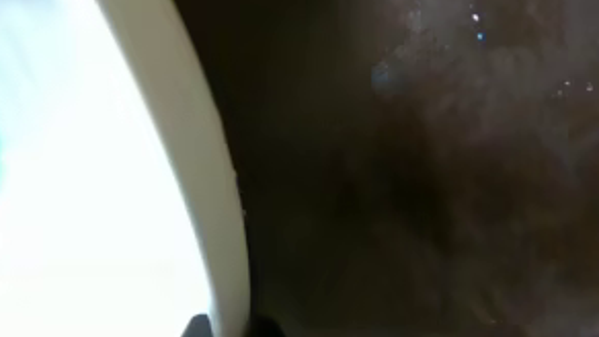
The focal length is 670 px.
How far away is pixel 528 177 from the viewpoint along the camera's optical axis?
0.076 m

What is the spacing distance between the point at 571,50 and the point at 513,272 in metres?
0.028

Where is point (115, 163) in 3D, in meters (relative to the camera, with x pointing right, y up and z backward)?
(-0.027, 0.001, -0.096)

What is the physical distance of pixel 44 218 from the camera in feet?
0.367

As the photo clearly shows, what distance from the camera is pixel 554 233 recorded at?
7.8 cm

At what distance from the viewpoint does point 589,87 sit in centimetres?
6.8

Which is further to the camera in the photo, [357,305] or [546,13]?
[357,305]

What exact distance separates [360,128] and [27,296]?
0.080m

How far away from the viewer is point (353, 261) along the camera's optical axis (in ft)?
0.305

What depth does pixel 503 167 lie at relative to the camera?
0.251ft

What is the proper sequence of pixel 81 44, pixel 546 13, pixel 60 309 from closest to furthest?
pixel 546 13 → pixel 81 44 → pixel 60 309

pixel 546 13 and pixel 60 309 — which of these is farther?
pixel 60 309

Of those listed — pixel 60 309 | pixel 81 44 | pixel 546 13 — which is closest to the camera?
pixel 546 13

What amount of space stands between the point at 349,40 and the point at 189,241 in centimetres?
3.7

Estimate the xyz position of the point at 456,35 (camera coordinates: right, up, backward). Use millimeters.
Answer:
(16, 14, -71)

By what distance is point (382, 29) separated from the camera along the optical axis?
0.075 metres

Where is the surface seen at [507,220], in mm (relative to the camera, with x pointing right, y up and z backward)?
(23, -6, -80)

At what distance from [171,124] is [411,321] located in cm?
4.3

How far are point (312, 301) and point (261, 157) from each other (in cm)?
2.4

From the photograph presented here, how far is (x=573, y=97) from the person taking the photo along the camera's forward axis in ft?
0.227

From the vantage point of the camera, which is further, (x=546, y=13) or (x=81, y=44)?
(x=81, y=44)

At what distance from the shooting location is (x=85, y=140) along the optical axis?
97mm
